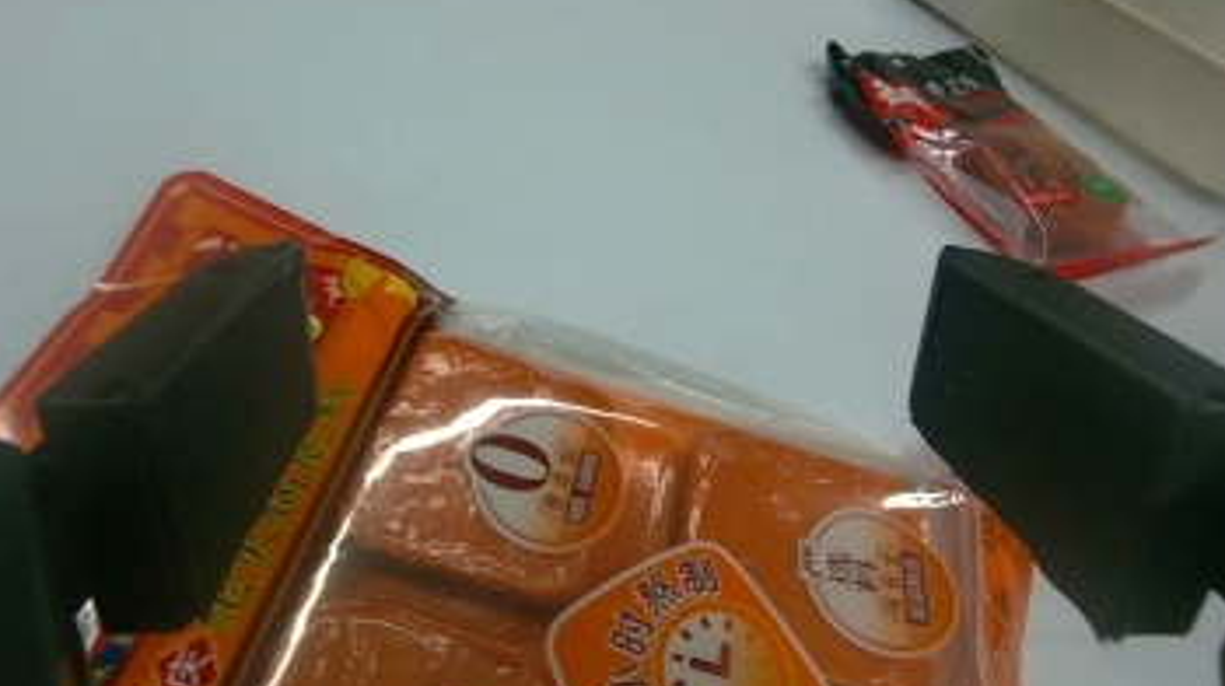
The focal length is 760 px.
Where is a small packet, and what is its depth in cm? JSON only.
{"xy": [1044, 201], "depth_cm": 28.6}
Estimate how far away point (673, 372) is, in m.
0.22
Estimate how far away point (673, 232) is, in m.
0.27
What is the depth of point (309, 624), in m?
0.15
